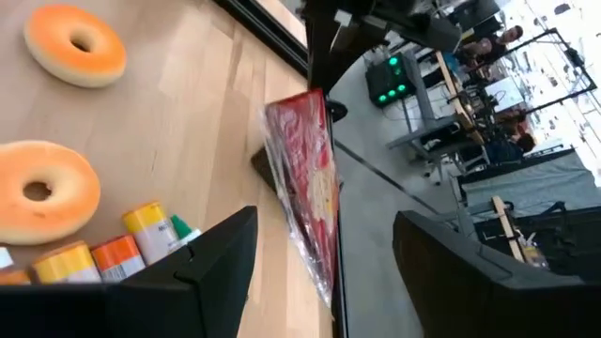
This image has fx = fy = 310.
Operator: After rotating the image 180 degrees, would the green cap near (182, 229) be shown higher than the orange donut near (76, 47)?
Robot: yes
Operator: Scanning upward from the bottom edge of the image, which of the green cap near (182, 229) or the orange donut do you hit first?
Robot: the green cap
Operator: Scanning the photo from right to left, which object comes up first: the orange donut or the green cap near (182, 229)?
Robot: the green cap
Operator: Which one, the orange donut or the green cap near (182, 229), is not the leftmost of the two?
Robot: the green cap
